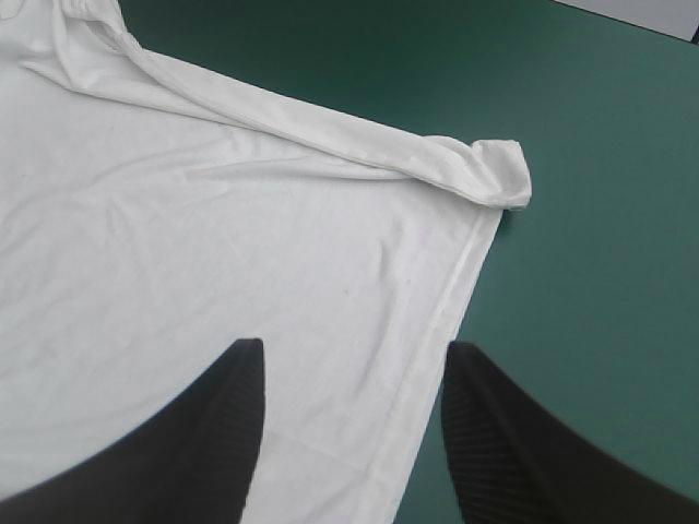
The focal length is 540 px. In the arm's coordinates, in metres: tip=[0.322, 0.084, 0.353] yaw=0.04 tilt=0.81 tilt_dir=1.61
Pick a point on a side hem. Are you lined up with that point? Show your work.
Side hem: at (459, 284)
Where the gripper would land, going straight down: (347, 457)
Error right in the image: about 0.086 m
Error up in the image: about 0.126 m
Image right, in the arm's axes = (cos(yaw), sin(yaw)) = (cos(0.04), sin(0.04)) = (0.999, 0.040)
Image up, in the arm's axes = (-sin(yaw), cos(yaw)) = (-0.040, 0.999)
Move = error right * image right + error up * image up = 0.086 * (0.999, 0.040) + 0.126 * (-0.040, 0.999) = (0.081, 0.129) m
Goal = tip + move = (0.322, 0.084) + (0.081, 0.129) = (0.403, 0.213) m
Distance to move = sqrt(0.081^2 + 0.129^2) = 0.152 m
Lined up (within 0.02 m)? 0.152 >= 0.02, so no
